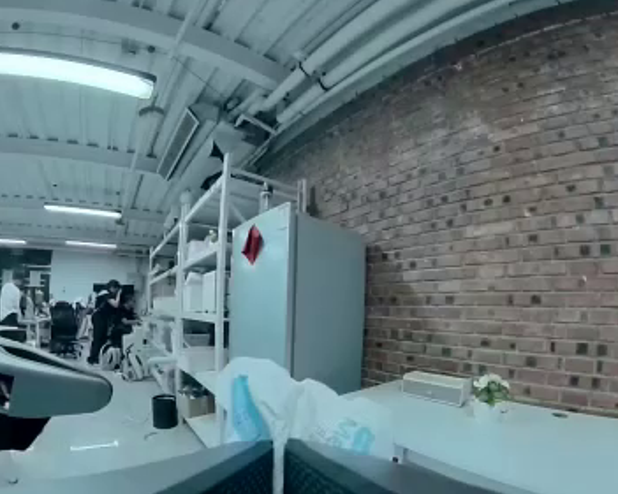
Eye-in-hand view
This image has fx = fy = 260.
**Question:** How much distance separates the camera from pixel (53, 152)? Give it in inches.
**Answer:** 86.8

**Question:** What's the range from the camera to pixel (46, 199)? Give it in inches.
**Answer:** 129.2

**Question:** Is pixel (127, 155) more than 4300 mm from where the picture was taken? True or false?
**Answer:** false

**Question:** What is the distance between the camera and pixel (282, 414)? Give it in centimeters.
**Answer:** 9.9

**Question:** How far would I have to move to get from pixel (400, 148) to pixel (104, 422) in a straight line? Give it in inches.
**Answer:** 115.8

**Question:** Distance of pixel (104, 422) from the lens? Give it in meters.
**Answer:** 1.501

